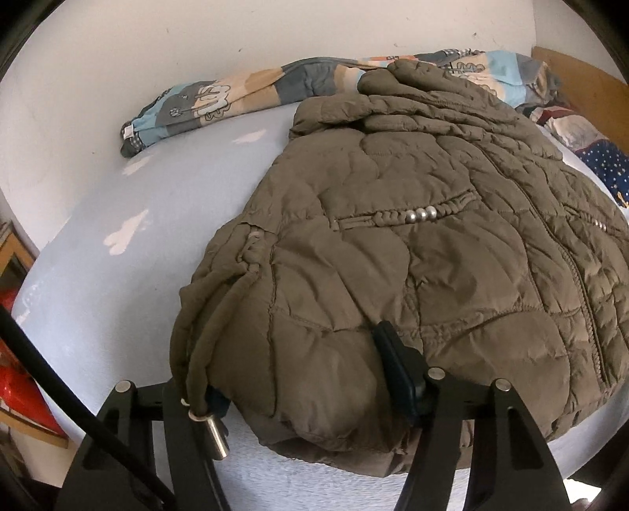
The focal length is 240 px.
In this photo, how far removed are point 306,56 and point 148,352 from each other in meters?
1.228

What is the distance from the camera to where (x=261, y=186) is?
8.27 inches

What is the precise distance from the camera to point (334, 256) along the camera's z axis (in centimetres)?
14.3

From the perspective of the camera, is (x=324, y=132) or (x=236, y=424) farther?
(x=324, y=132)

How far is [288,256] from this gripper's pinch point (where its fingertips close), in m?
0.043

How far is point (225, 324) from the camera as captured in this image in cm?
9.6

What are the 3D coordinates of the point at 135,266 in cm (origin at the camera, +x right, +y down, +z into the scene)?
(-20.3, 0.5, 22.3)

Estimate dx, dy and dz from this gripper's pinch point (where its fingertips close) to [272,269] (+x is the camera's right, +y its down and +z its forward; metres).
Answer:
(-0.023, -0.031, 0.005)

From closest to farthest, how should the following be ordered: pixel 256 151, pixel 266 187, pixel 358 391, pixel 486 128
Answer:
pixel 358 391
pixel 266 187
pixel 486 128
pixel 256 151

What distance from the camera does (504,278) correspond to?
0.362ft

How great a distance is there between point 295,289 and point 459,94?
1.291 feet

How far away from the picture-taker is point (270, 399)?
0.077 m

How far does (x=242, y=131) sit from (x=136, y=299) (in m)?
0.456

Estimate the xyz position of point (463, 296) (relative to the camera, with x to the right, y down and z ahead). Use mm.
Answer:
(80, 18, 110)

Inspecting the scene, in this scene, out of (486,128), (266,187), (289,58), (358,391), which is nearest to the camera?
(358,391)

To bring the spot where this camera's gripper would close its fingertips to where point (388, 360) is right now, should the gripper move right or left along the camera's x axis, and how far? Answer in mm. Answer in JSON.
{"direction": "right", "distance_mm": 30}

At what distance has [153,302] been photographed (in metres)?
0.185

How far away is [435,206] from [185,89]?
0.999m

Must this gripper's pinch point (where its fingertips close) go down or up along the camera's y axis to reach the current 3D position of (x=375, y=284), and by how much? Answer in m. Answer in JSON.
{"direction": "up", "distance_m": 0.023}

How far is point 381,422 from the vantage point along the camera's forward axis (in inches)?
3.04

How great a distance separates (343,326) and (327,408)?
41 mm

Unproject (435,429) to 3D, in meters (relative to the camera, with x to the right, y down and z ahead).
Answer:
(0.033, 0.045, 0.048)

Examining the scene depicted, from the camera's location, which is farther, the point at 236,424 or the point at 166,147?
the point at 166,147

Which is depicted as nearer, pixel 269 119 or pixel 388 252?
pixel 388 252

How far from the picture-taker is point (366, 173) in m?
0.207

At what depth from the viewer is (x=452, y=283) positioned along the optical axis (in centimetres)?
11.8

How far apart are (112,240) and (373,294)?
374mm
